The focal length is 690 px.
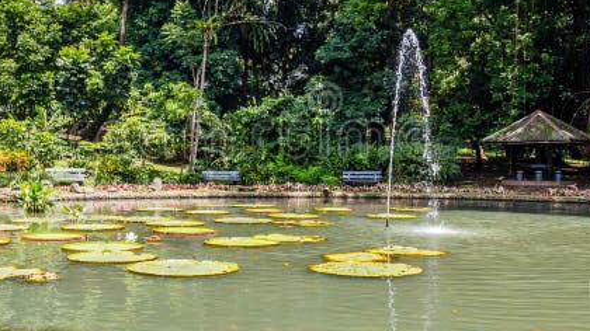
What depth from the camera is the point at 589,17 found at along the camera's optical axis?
21.6 m

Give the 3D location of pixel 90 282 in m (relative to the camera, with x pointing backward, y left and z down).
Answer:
(-5.86, 1.75, 1.00)

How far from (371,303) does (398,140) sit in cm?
1642

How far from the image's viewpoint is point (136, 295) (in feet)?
17.8

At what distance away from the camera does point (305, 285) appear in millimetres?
5885

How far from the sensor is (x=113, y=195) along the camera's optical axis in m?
15.5

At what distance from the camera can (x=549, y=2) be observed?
2161 cm

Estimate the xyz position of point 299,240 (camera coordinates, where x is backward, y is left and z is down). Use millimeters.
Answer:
(-8489, -48, 902)

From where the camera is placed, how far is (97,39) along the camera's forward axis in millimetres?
22649

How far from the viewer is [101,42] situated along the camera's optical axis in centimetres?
2226

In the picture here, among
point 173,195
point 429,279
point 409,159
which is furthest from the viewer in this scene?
point 409,159

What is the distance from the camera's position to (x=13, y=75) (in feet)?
70.8

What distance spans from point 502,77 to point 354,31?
4.67m

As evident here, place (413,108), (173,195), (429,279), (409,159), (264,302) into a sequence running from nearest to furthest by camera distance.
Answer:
(264,302) → (429,279) → (173,195) → (409,159) → (413,108)

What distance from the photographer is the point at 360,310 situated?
5.02 metres

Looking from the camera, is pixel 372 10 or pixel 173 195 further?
pixel 372 10

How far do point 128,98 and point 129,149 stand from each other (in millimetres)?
3073

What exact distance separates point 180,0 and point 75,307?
795 inches

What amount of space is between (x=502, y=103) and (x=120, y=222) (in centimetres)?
1450

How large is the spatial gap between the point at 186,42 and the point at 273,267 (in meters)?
16.4

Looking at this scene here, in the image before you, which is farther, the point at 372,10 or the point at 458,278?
the point at 372,10

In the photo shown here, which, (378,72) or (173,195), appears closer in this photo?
(173,195)

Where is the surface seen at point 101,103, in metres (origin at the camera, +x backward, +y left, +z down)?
(-22.54, 6.44, -2.08)
